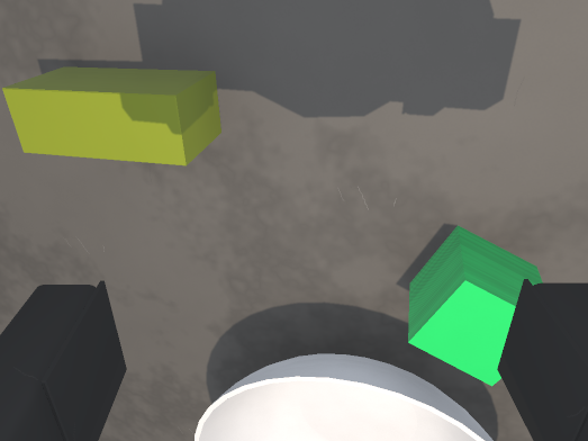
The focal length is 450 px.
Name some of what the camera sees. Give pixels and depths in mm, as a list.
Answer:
- block (117, 114): 183 mm

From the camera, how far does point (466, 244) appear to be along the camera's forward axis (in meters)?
0.207

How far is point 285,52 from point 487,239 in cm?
12.8

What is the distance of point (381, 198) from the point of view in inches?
8.69

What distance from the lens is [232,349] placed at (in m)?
0.302

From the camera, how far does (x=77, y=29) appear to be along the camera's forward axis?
21.2 centimetres

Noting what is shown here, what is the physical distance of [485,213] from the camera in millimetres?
212

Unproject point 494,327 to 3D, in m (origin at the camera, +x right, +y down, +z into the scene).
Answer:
(0.083, 0.044, 0.192)

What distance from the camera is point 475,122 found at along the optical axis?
0.631 feet

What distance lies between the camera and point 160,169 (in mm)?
242

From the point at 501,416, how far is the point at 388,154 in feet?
0.590

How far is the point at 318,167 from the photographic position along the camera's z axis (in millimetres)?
220

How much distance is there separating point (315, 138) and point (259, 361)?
162 millimetres

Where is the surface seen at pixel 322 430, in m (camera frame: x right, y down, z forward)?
(0.019, 0.144, 0.317)
